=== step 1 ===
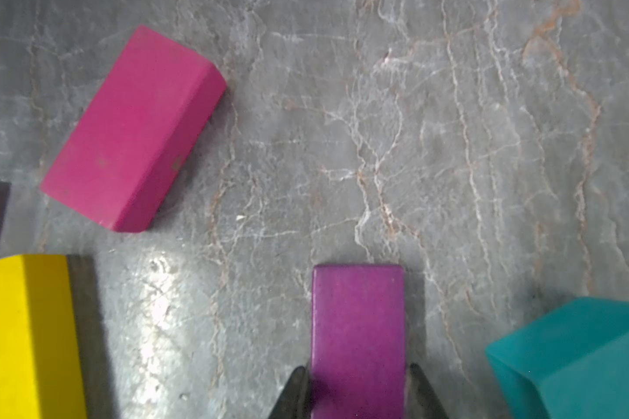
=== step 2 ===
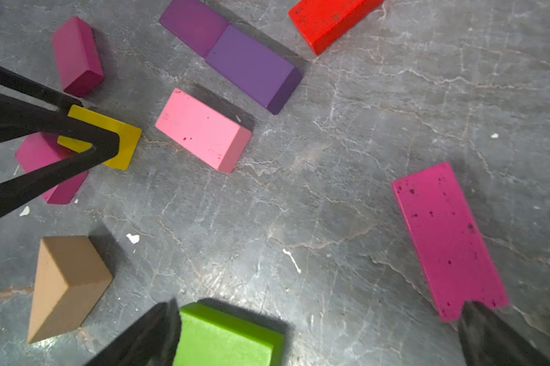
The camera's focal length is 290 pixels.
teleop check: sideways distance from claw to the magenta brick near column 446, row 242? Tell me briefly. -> From here, 2.2 in to the right.
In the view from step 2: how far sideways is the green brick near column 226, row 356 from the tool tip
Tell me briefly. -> Estimate: 1.9 in to the left.
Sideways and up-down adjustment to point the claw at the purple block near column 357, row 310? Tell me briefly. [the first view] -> 0.0 in to the left and 0.9 in up should do it.
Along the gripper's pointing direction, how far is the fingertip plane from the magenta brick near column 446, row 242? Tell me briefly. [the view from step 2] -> Estimated 1.5 in.
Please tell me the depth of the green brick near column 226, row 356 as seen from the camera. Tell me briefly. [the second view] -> I'd say 5.9 in.
